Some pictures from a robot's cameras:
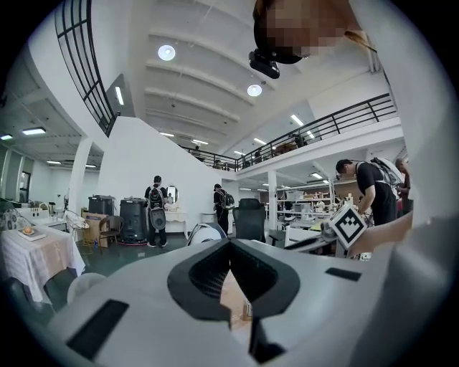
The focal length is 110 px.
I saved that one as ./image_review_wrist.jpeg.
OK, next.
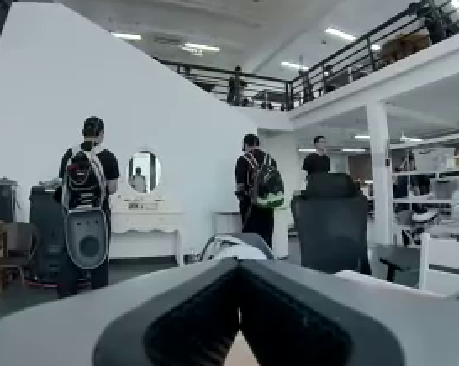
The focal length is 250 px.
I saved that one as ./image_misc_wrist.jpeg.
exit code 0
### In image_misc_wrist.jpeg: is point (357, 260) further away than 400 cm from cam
No

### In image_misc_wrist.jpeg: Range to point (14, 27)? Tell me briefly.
About 257 cm.

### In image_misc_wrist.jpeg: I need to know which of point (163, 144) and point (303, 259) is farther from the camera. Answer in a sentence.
The more distant is point (163, 144).

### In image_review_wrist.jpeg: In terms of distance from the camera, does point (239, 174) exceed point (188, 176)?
Yes

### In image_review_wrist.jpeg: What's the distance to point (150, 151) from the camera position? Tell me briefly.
About 280 cm from the camera.

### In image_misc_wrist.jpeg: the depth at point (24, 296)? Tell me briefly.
About 201 cm from the camera.

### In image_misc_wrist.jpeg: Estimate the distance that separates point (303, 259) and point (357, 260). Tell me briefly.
approx 36 cm

